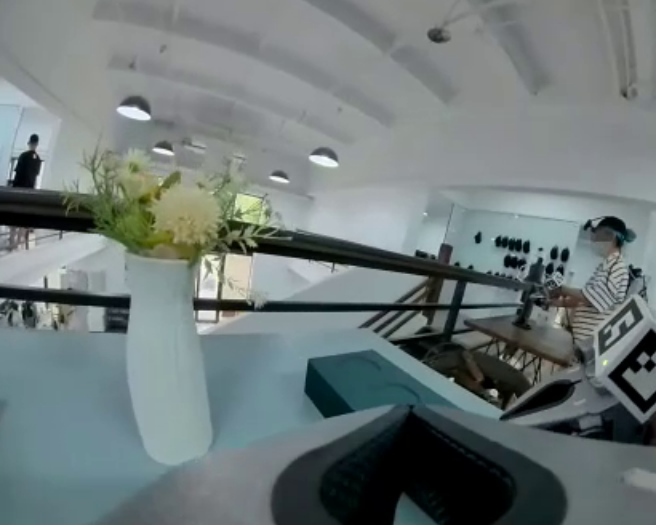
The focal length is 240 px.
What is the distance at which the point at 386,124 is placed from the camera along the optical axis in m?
4.59

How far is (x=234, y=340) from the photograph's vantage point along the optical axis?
1.935ft

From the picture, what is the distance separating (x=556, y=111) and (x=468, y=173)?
59.00 inches

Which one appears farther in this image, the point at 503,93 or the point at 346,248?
the point at 503,93

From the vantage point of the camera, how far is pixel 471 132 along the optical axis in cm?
306.5

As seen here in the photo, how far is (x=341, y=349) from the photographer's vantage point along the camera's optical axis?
0.63 meters

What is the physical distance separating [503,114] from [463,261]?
3.12 metres

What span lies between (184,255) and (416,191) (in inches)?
171.85

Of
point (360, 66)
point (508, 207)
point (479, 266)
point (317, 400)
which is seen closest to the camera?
point (317, 400)

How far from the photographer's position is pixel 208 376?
0.42 m

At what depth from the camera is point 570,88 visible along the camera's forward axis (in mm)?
1665

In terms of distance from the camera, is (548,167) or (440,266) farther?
(548,167)

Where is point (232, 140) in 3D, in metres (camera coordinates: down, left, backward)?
(-2.960, 2.424, -5.836)

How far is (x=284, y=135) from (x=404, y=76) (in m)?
3.59

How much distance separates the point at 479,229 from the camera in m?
4.51

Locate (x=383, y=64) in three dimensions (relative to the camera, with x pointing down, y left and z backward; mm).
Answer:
(-3025, -626, -3132)

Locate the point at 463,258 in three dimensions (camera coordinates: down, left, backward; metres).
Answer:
(-0.140, -2.940, -4.763)

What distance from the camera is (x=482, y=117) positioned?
291.1 cm

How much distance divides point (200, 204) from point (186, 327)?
124 mm

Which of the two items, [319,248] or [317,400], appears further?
[319,248]

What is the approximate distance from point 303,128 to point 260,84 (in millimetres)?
1530

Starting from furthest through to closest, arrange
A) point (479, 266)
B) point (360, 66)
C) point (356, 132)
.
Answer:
1. point (356, 132)
2. point (479, 266)
3. point (360, 66)

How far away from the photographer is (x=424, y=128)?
3933 mm
